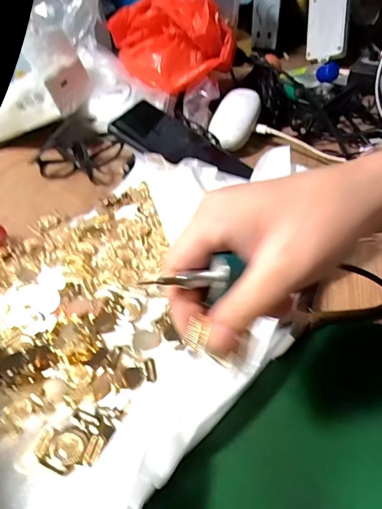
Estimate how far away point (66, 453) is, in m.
0.240
